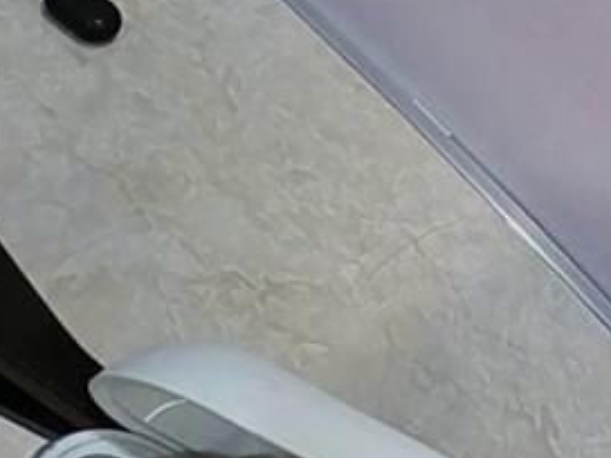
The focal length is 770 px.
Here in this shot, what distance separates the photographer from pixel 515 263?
1.895 feet

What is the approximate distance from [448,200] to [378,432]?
1.643 feet

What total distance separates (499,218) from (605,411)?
17.3 centimetres

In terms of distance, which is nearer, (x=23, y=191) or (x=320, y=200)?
(x=23, y=191)

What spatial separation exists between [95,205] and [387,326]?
0.207 m

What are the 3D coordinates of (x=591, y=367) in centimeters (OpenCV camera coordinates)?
(21.6, 10.8, 55.0)

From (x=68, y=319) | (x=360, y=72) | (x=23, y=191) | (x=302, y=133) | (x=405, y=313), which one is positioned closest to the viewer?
(x=68, y=319)

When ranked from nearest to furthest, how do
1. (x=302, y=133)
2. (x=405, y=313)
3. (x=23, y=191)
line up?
(x=23, y=191), (x=405, y=313), (x=302, y=133)

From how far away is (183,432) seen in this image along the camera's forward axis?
0.324 ft

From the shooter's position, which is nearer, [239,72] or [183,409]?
[183,409]

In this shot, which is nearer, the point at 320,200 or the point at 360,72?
the point at 320,200

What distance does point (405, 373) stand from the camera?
1.617 ft

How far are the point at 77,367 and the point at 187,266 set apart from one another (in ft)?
1.219

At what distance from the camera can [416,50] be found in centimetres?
63.1

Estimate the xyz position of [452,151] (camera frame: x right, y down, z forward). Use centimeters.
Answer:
(12.5, -6.4, 64.3)

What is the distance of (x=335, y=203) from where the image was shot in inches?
21.62

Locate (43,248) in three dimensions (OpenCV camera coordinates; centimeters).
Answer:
(-15.9, 1.4, 45.0)

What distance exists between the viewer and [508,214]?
62.4 centimetres

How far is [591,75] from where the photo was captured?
53.2 centimetres

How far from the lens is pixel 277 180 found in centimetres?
54.1

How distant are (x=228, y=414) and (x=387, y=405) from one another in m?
0.396

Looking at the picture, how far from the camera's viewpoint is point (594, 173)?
57.1 cm

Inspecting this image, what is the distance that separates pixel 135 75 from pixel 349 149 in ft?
0.559
